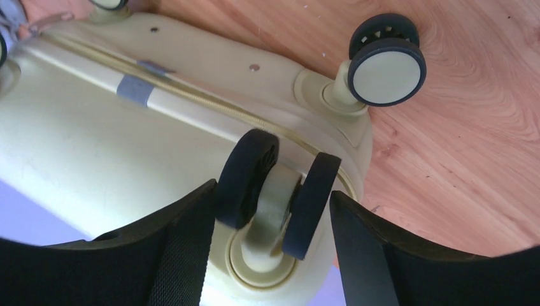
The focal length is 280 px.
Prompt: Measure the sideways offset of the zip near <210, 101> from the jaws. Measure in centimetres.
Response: 5.0 cm left

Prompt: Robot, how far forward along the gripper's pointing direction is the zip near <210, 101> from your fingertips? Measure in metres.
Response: 0.085 m

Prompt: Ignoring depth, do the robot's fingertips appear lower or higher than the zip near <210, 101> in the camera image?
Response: lower

